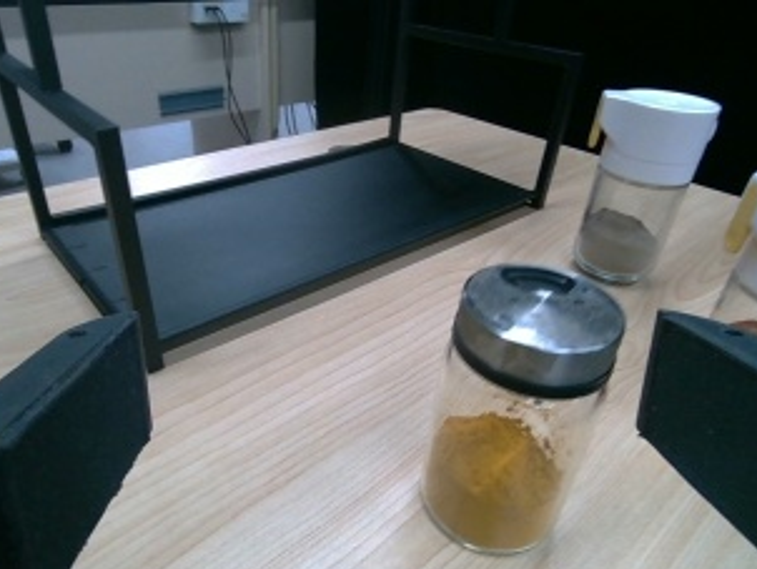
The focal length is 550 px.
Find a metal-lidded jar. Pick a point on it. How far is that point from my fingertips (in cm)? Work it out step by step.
Where the fingertips would meet: at (380, 337), depth: about 11.4 cm
Metal-lidded jar: at (522, 407), depth: about 19.9 cm
Ahead = object depth - fingertip depth = 19.9 - 11.4 = 8.5 cm
Right of the fingertips: about 6.0 cm
Down from the fingertips: about 3.1 cm
Total distance = sqrt(ahead^2 + right^2 + down^2) = sqrt(8.5^2 + 6.0^2 + 3.1^2) = 10.9 cm
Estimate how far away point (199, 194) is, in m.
0.538
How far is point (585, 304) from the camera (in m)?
0.207
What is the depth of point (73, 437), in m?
0.071
